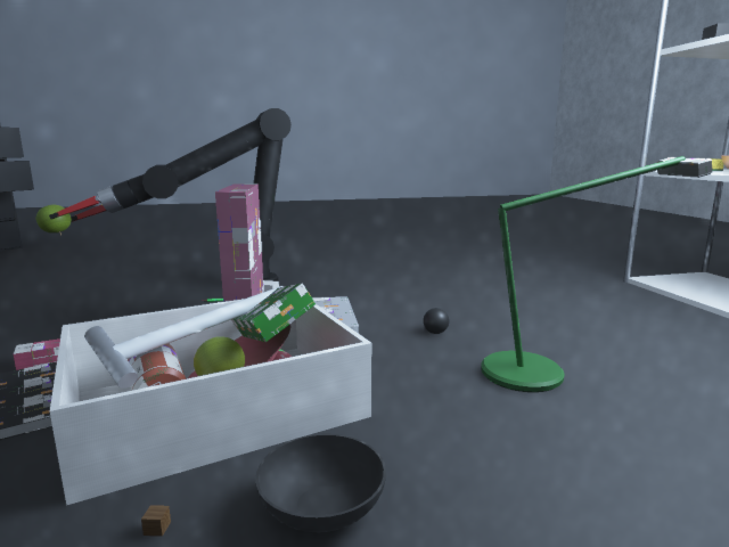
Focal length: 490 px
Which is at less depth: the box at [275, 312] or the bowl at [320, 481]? The bowl.
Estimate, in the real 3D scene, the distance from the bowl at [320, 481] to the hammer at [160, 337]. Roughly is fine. 324 millimeters.
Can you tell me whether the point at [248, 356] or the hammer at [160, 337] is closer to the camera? The hammer at [160, 337].
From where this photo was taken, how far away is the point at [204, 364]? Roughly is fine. 732 millimeters.
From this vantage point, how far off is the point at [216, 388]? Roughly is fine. 619 millimeters.
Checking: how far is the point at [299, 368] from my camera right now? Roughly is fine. 669 millimeters.
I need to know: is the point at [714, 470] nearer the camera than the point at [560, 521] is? No.
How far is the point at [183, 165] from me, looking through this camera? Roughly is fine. 1250 millimeters.
